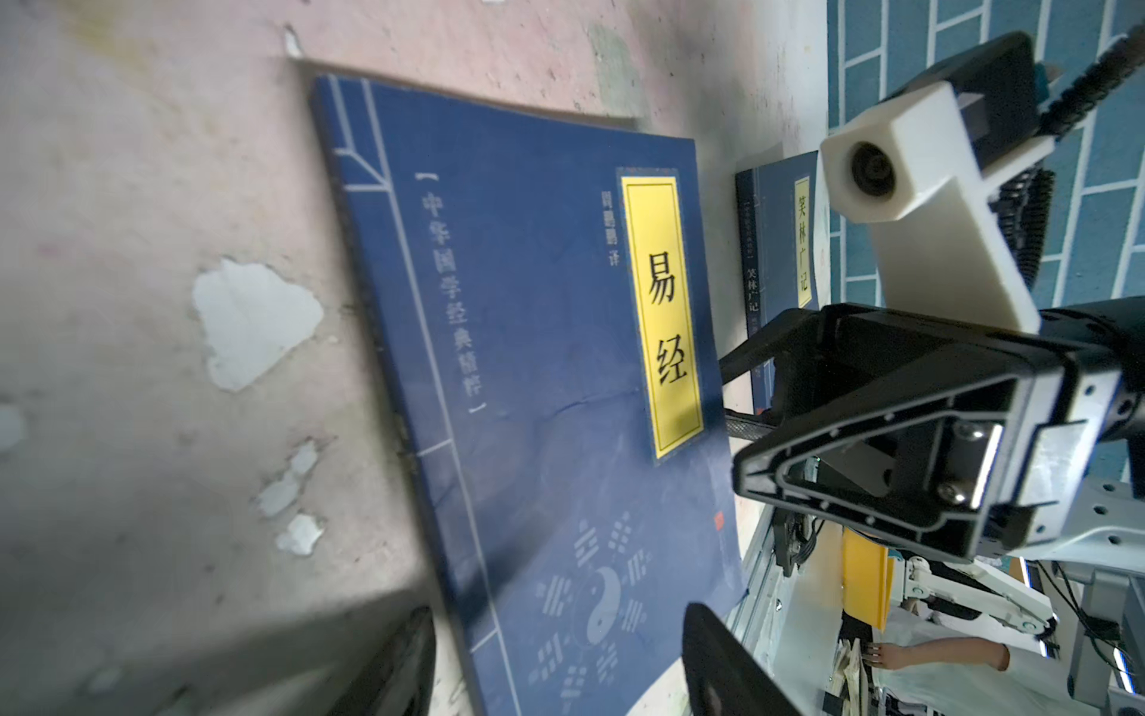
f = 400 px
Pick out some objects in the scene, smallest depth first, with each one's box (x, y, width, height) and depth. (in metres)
blue book: [312, 75, 432, 641], 0.104 m
blue book: [735, 152, 85, 262], 0.267 m

